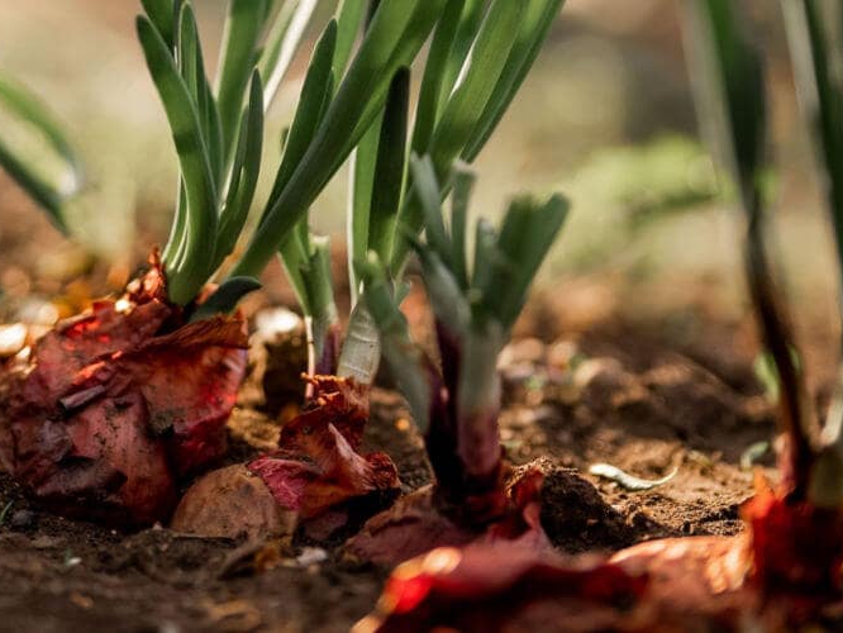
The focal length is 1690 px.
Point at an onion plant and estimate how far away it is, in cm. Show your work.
Position in the image: (462, 379)
Opposite edges: (443, 542), (481, 219)
Apparent size = √((481 − 443)² + (542 − 219)²) = 325 px
True size ≈ 7.5 cm
Depth = focal length × true size ÷ apparent size = 1690 × 7.5 ÷ 325 = 39.0 cm
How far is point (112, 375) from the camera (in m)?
0.455
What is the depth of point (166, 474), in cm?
45.3
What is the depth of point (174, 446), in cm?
45.5
